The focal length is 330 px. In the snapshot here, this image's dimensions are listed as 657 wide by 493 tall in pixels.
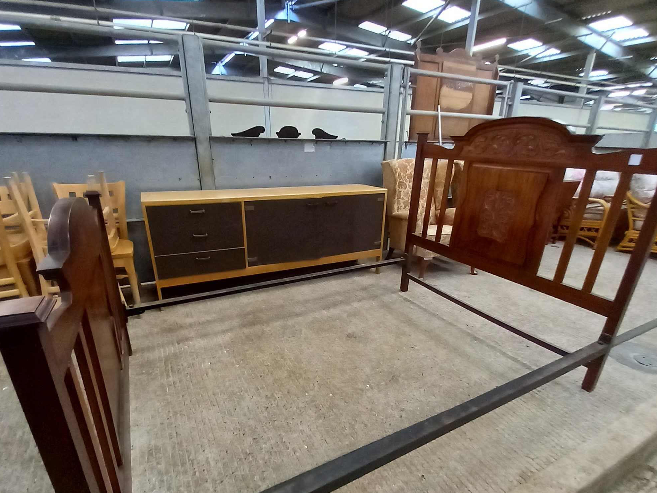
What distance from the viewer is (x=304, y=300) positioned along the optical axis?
7.11 ft

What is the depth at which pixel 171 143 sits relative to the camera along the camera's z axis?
2.20 metres

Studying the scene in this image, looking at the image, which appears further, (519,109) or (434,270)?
(519,109)

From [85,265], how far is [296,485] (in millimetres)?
625

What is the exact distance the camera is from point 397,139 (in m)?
3.05

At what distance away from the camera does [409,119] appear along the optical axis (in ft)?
14.2

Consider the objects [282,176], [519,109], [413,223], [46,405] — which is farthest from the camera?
[519,109]

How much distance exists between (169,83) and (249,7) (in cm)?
255

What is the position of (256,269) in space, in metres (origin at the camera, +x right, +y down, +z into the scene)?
(-0.49, 0.17, 2.19)

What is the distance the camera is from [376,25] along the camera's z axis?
267 inches

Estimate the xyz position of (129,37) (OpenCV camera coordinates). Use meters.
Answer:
(-1.28, -1.32, 2.16)

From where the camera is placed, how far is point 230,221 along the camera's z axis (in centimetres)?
205

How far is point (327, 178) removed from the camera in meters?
2.83

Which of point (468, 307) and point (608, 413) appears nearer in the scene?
point (608, 413)

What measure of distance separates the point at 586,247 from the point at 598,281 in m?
1.19

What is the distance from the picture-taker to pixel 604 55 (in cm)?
795

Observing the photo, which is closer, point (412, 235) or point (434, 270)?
point (412, 235)

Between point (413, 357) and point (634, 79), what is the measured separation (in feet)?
41.0

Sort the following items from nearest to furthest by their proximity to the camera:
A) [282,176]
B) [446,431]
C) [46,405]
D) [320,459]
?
1. [46,405]
2. [446,431]
3. [320,459]
4. [282,176]

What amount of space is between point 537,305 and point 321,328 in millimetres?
1470

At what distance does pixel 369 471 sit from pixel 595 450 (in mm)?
984

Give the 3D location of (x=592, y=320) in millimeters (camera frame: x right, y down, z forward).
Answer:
(1613, 465, 2023)

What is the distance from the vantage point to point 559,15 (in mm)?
5894
